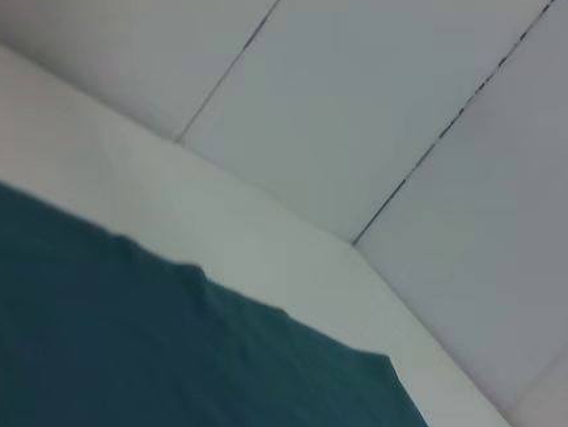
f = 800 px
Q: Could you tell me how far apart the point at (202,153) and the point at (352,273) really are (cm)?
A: 27.9 centimeters
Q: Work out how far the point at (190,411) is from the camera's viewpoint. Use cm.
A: 49.4 centimeters
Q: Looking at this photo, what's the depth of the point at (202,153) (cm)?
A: 110.7 centimeters
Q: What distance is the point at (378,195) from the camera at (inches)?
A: 51.3 inches
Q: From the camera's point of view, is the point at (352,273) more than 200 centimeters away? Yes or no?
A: no
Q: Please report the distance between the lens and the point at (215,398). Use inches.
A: 20.9 inches
